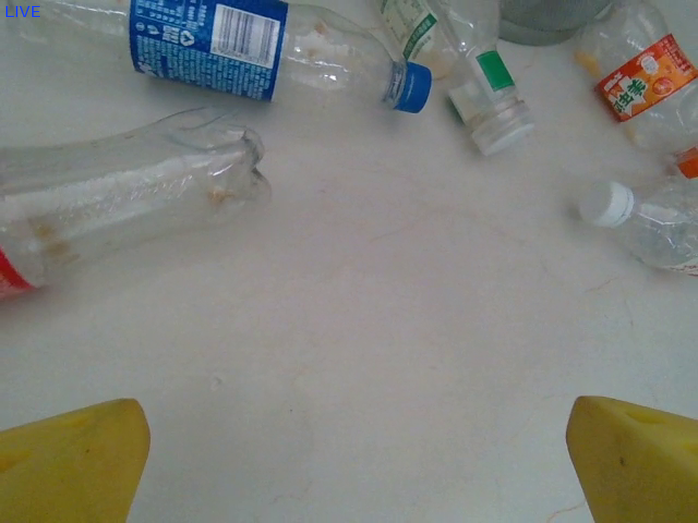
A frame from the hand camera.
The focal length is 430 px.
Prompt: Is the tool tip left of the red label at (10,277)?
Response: No

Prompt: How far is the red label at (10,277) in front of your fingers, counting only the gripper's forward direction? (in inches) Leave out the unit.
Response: 3.0

